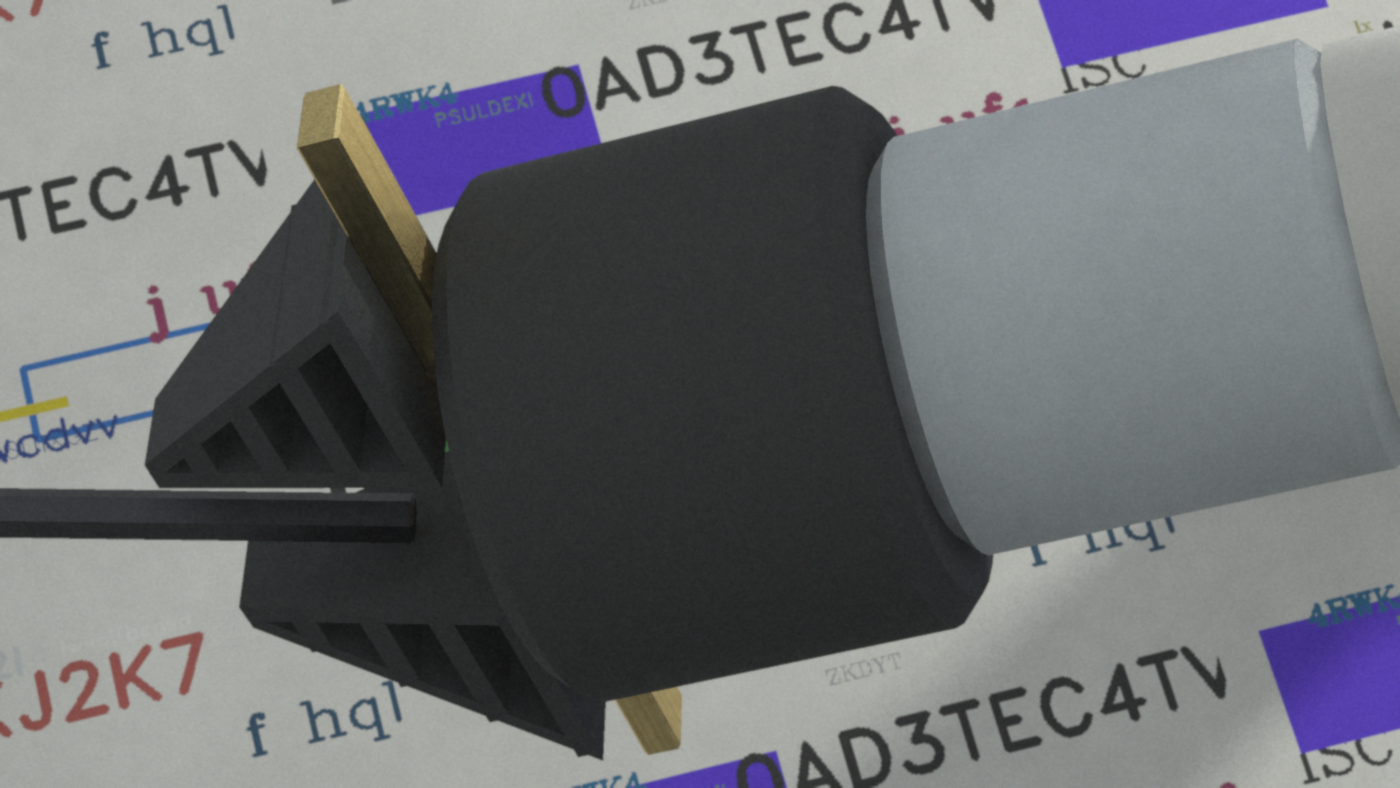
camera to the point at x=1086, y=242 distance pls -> 49.1 cm
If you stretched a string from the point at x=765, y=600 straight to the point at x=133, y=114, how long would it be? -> 54.2 cm
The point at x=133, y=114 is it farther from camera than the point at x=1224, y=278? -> yes
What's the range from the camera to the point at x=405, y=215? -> 51.1 cm
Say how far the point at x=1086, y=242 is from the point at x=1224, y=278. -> 1.9 cm
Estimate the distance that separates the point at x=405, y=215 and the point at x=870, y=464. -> 7.3 cm
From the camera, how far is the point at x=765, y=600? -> 50.6 cm
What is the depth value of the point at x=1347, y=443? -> 49.5 cm
